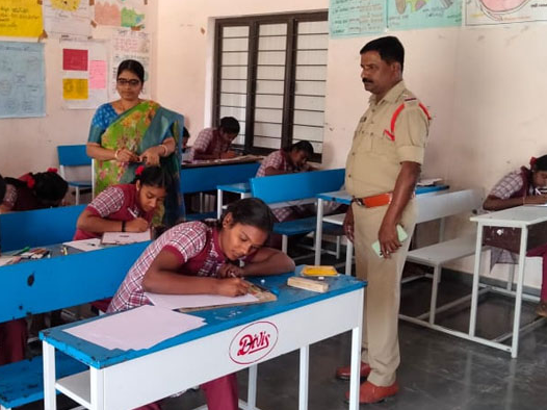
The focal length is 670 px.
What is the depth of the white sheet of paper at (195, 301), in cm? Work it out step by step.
Opposite edges: (148, 300), (258, 301)
True size ≈ 32.8 cm
Size in pixels = √((258 − 148)² + (301 − 300)²) = 110 px
Depth = focal length × true size / size in pixels = 670 × 32.8 / 110 = 199.8 cm
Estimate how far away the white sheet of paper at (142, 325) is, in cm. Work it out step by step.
Opposite edges: (63, 330), (205, 322)
True size ≈ 37.4 cm
Size in pixels = √((205 − 63)² + (330 − 322)²) = 142 px
Depth = focal length × true size / size in pixels = 670 × 37.4 / 142 = 176.5 cm
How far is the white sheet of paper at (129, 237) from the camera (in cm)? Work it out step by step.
Opposite edges: (100, 239), (152, 236)
True size ≈ 21.7 cm
Size in pixels = √((152 − 100)² + (239 − 236)²) = 52 px
Depth = focal length × true size / size in pixels = 670 × 21.7 / 52 = 279.6 cm
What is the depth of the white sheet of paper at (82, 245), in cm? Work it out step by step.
Opposite edges: (63, 244), (100, 240)
True size ≈ 15.1 cm
Size in pixels = √((100 − 63)² + (244 − 240)²) = 37 px
Depth = focal length × true size / size in pixels = 670 × 15.1 / 37 = 273.4 cm
